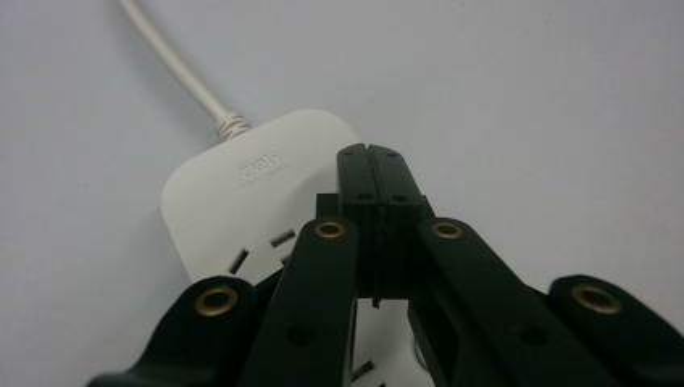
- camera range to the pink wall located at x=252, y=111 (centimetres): Not visible.
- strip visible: Yes.
